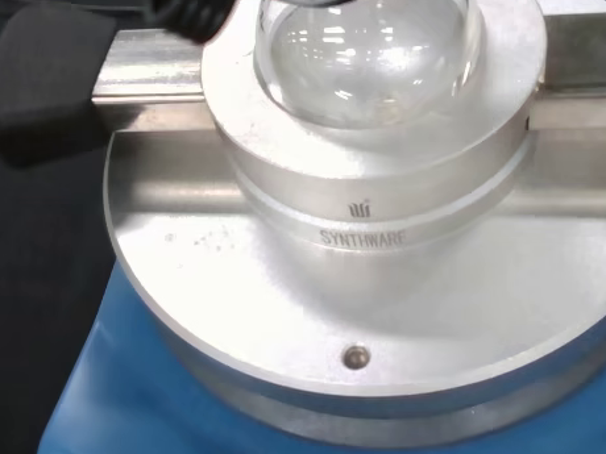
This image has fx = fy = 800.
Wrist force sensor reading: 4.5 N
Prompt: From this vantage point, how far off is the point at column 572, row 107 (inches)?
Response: Around 7.0 inches

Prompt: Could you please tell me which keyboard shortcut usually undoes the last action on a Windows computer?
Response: Ctrl+Z

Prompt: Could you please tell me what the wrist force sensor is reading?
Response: The wrist force sensor is reading 4.5 N.

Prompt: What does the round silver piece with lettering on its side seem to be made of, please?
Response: Metal

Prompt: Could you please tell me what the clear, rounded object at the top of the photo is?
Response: A rounded glass vessel

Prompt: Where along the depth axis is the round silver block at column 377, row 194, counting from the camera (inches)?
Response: Around 6.7 inches

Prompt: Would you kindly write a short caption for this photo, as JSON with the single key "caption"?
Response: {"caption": "A clear rounded vessel sitting in a silver holder above a blue surface"}

